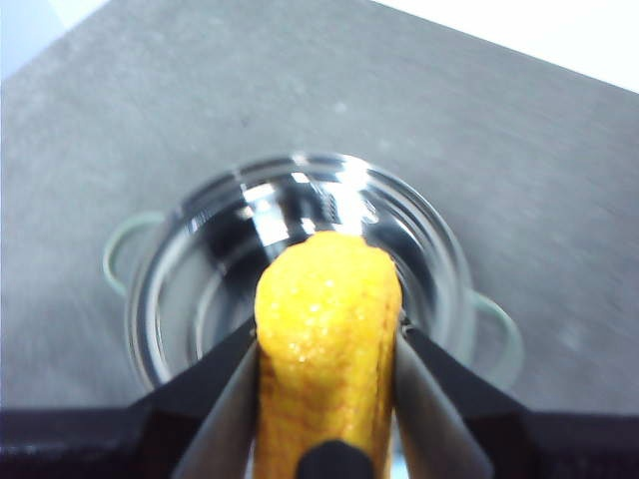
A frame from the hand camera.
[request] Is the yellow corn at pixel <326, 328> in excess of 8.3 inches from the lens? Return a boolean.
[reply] False
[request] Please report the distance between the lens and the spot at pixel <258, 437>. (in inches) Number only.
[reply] 4.2
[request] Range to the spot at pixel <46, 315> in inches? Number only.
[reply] 17.8
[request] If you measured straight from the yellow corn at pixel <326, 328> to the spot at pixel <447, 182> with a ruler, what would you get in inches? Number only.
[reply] 17.3
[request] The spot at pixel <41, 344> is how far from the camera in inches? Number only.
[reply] 17.3
